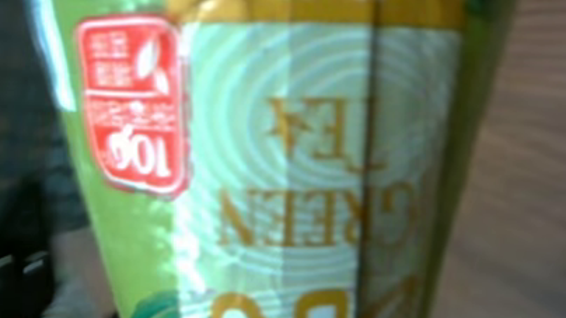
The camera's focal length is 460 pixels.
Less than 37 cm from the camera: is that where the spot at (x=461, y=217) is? Yes.
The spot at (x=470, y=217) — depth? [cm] 27.0 cm.
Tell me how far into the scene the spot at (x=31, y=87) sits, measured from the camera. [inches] 19.3 in.
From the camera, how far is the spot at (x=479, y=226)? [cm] 26.6 cm.
